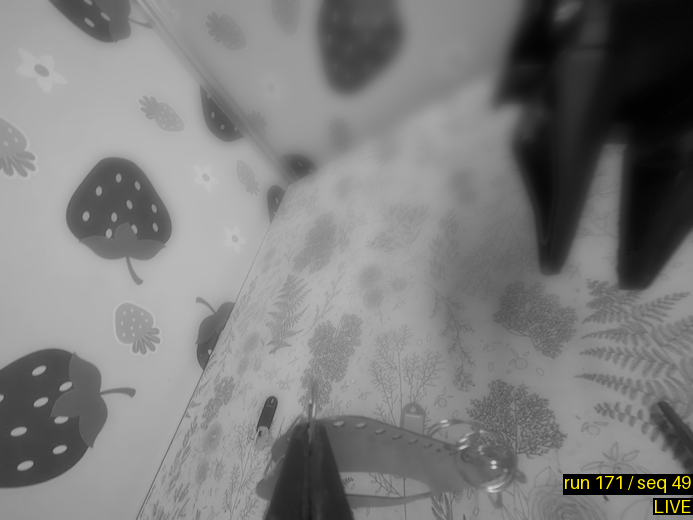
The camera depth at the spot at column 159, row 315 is 0.514 m.
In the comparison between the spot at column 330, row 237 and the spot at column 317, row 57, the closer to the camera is the spot at column 330, row 237.
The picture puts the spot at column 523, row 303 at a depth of 0.293 m.
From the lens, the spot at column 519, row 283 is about 0.307 m away.
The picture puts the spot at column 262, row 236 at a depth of 0.765 m.
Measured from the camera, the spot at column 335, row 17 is 0.586 m away.
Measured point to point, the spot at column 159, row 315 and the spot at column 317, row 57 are 0.600 m apart.
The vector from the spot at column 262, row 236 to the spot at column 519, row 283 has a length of 0.612 m.
